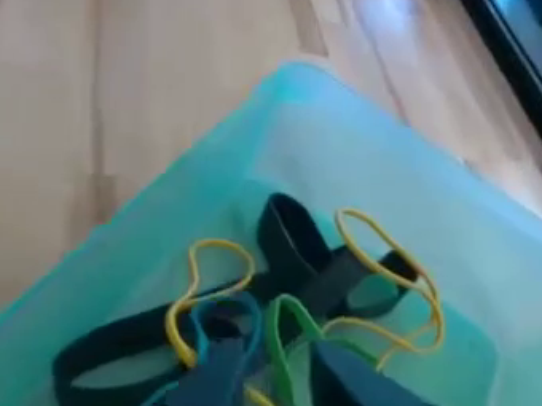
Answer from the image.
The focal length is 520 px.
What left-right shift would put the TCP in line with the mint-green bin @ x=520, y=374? right 0.136 metres
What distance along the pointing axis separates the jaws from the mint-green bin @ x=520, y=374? 0.140 metres
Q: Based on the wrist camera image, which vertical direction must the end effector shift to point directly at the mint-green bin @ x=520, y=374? down
